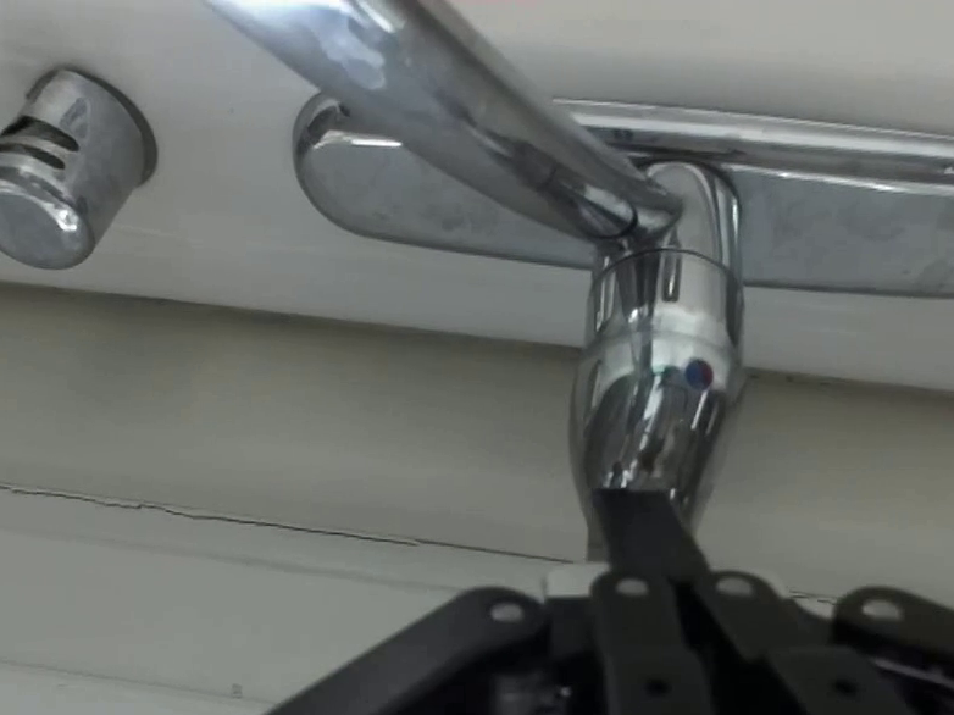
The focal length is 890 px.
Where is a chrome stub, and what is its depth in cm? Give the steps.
Location: (53, 170)
Endpoints: (2, 253), (119, 93)
Span in pixels = √((119 - 2)² + (253 - 93)²) = 198 px
Actual span ≈ 6.8 cm
Distance from the camera = focal length · actual span / span in pixels = 890 · 6.8 / 198 = 30.6 cm
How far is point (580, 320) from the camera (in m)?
0.35
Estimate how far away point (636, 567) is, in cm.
13.4
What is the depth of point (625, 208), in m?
0.24
